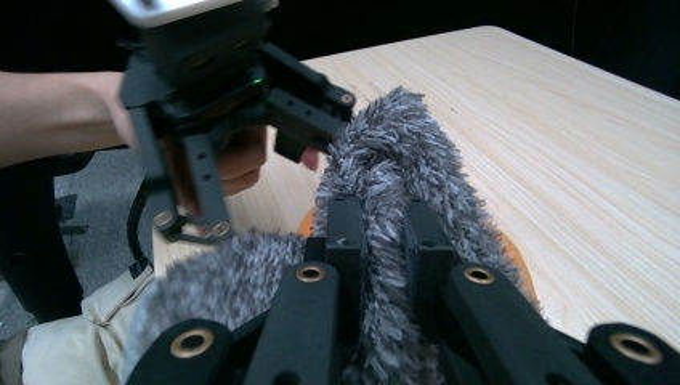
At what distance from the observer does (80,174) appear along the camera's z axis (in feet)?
4.759

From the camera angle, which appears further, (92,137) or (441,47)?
(441,47)

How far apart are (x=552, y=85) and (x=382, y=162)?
0.455 m

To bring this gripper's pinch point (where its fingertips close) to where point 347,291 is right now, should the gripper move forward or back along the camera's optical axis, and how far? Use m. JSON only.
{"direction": "back", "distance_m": 0.038}

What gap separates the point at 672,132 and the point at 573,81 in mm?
133

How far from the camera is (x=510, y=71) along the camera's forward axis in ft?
1.613

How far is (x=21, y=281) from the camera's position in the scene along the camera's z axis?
40.0 centimetres

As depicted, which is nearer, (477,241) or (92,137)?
(477,241)

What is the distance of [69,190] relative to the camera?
4.502 ft

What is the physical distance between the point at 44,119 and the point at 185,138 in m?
0.161

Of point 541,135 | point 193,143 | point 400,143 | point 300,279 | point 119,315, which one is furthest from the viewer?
point 541,135

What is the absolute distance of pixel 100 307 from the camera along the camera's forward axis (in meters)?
0.325

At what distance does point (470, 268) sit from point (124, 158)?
176.1 cm

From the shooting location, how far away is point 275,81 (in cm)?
18.4

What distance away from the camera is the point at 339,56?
55.0 cm

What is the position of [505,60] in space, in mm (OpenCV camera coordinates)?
(249, -198, 520)

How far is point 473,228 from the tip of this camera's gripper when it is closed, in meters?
0.033

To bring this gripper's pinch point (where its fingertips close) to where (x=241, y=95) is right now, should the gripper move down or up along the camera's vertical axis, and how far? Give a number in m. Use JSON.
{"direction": "up", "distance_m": 0.053}

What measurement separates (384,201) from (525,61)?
0.533 m

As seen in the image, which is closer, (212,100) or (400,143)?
(400,143)

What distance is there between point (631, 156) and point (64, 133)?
1.615 ft

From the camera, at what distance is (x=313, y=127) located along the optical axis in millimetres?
169

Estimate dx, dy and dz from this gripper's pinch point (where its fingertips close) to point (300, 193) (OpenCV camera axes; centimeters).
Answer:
(-4.4, -0.6, 20.5)

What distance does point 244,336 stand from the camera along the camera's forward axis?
0.212 ft

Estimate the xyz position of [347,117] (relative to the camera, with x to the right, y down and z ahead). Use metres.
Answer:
(0.004, -0.039, 0.182)

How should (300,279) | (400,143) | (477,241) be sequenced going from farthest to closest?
(400,143) → (477,241) → (300,279)

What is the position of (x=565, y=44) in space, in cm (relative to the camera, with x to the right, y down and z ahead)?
(83.2, -54.6, 127.5)
